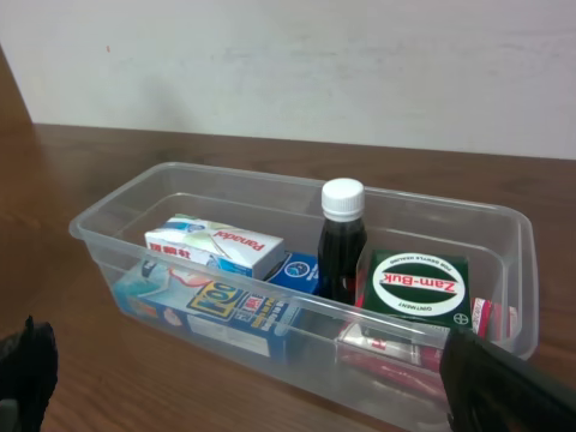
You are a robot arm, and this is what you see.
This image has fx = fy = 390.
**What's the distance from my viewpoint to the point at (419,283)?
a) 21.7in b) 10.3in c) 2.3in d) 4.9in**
b

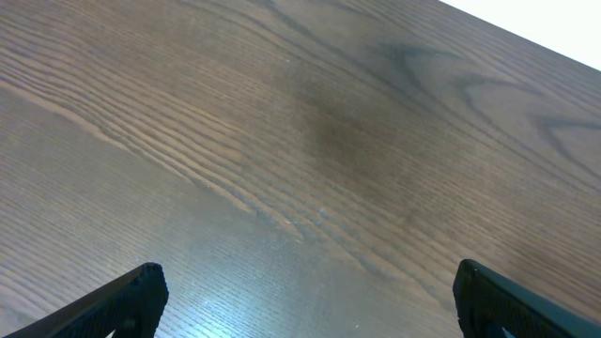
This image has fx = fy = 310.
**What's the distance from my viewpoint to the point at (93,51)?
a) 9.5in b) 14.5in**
b

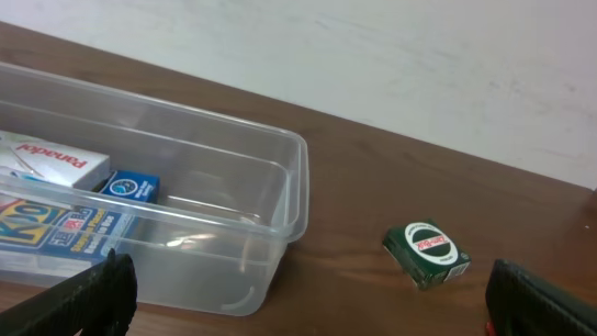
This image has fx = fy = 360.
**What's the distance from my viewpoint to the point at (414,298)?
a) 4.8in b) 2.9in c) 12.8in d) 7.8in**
c

